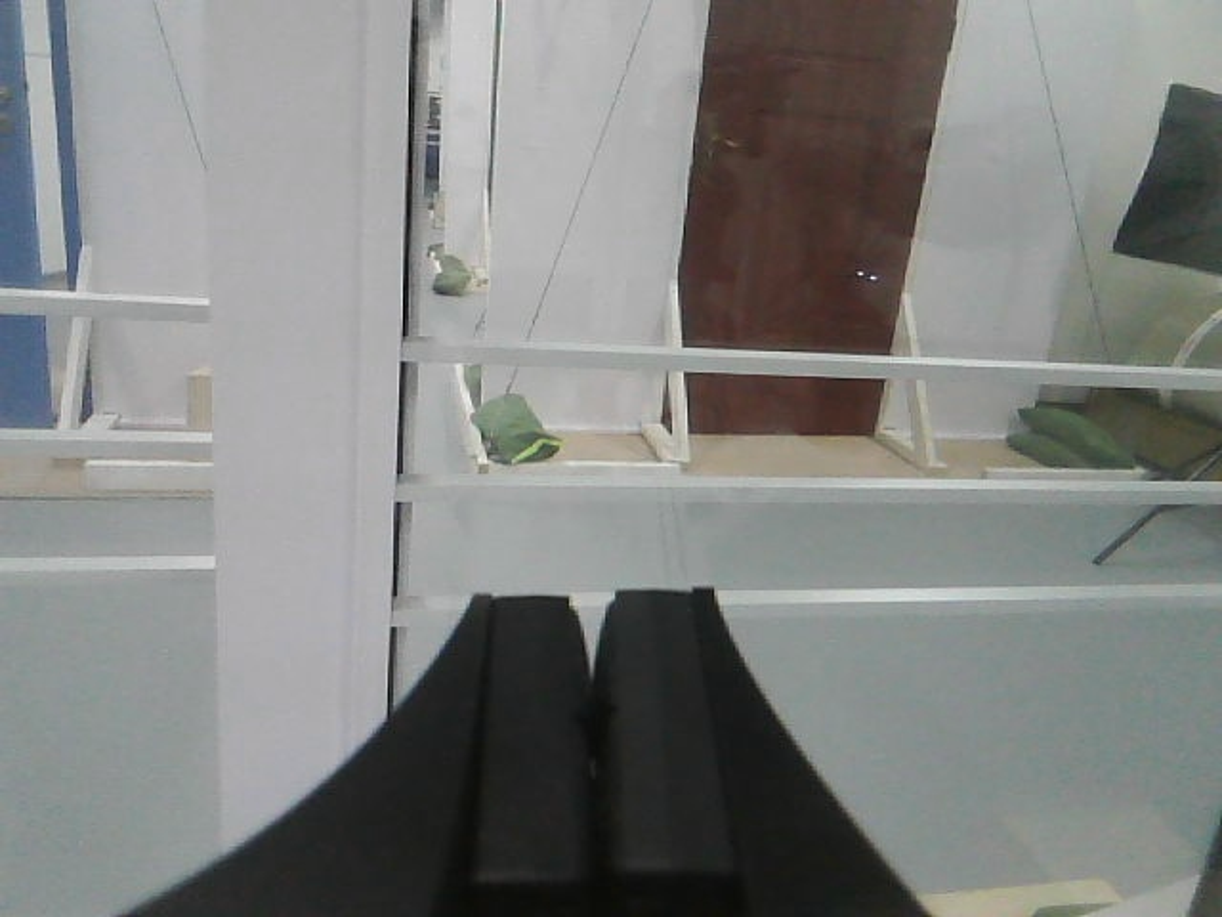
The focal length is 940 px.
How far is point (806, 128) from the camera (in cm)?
46.9
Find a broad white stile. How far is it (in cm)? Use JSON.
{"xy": [306, 383], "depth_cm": 41.9}
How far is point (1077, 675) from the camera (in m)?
0.57
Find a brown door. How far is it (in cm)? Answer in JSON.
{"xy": [823, 190], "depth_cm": 47.4}
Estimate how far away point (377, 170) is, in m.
0.40
